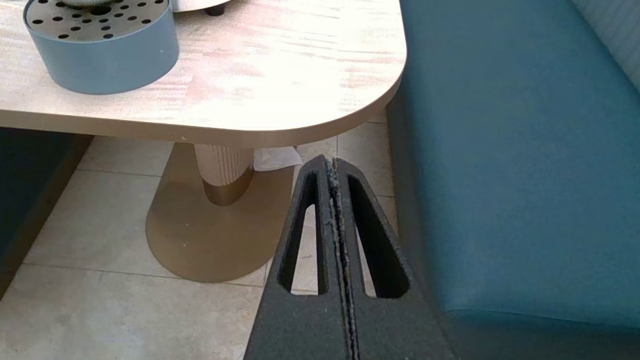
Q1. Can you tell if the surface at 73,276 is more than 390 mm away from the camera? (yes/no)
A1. yes

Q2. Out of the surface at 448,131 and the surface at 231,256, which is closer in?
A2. the surface at 448,131

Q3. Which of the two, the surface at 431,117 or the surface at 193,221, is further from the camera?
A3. the surface at 193,221

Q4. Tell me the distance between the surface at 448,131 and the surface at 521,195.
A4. 177 mm

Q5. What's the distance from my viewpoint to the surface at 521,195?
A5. 684 mm

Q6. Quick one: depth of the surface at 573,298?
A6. 597 mm

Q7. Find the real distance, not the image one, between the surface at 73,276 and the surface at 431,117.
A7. 907 mm

